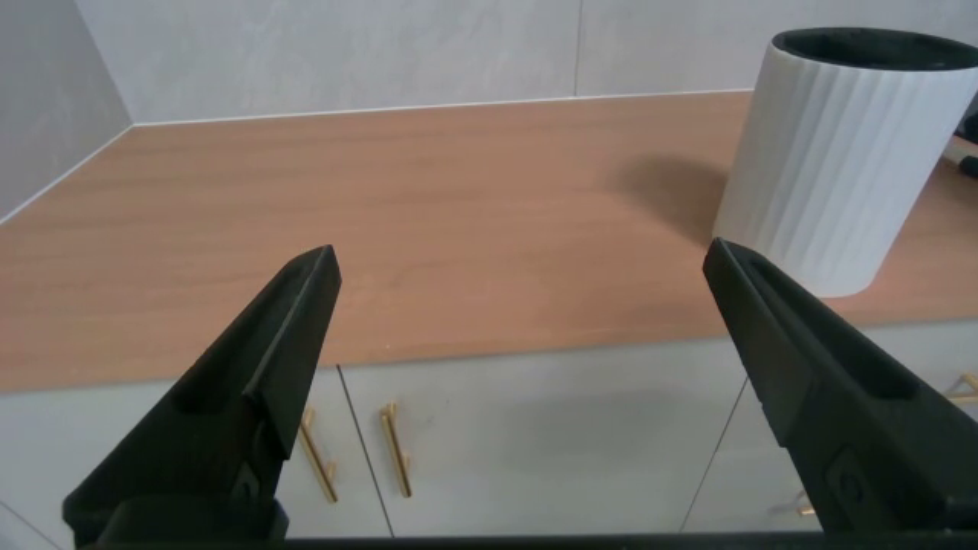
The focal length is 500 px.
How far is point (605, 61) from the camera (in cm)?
88.0
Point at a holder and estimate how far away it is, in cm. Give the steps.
Position in the image: (844, 153)
Edges: (754, 93), (924, 186)
Apparent span = √((924 − 754)² + (186 − 93)²) = 194 px
Real span ≈ 15.2 cm
Depth = focal length × real span / apparent span = 500 × 15.2 / 194 = 39.2 cm
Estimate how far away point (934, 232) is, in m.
0.538
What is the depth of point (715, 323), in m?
0.428
